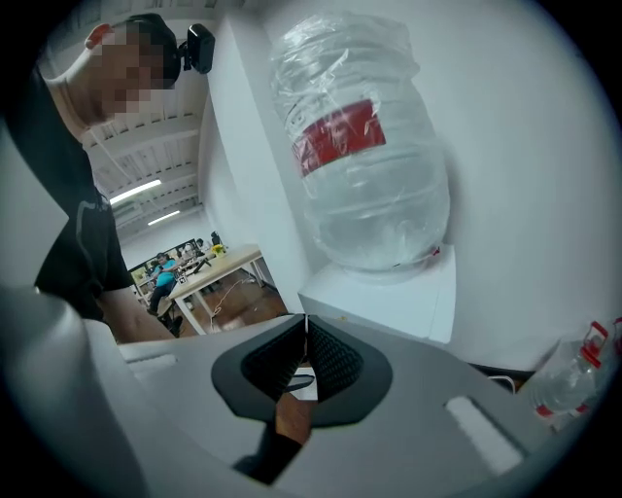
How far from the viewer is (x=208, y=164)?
2.114 m

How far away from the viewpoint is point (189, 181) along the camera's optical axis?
340.5 centimetres

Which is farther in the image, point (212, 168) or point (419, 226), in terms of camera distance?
point (212, 168)

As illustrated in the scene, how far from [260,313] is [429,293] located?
189.8 cm

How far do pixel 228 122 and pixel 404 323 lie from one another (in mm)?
1096

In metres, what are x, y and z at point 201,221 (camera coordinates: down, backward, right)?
(-0.878, -4.414, -3.828)

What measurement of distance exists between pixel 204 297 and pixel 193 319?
1.992m

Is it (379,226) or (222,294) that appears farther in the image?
(222,294)

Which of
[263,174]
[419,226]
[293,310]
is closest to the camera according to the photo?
[419,226]

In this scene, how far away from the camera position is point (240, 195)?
87.2cm

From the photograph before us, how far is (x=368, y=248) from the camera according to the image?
21.3cm

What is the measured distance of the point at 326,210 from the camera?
0.218 metres

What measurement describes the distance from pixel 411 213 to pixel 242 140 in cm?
79.5

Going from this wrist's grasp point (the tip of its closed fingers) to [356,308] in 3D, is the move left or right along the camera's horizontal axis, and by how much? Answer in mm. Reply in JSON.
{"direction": "right", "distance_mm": 79}

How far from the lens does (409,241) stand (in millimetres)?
182

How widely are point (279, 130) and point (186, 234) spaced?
5455 mm

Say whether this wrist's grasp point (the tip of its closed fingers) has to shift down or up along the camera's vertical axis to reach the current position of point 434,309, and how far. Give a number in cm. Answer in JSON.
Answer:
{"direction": "down", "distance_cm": 3.5}

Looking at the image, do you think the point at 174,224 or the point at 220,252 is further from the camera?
the point at 174,224

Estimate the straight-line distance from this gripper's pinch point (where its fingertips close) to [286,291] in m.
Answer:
0.928

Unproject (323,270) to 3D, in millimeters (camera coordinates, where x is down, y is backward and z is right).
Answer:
(62, -371, 30)

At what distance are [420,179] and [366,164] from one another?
0.066 m

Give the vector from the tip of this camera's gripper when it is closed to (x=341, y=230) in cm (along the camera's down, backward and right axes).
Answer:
(-7.8, -11.2, 5.3)

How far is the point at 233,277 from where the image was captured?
3.100 m

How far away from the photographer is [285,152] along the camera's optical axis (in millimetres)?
520

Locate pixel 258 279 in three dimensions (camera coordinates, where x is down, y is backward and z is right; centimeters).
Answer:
(52.7, -222.8, -84.4)

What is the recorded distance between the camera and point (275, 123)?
0.484 metres

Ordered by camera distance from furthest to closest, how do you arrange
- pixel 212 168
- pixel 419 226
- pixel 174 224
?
pixel 174 224 > pixel 212 168 > pixel 419 226
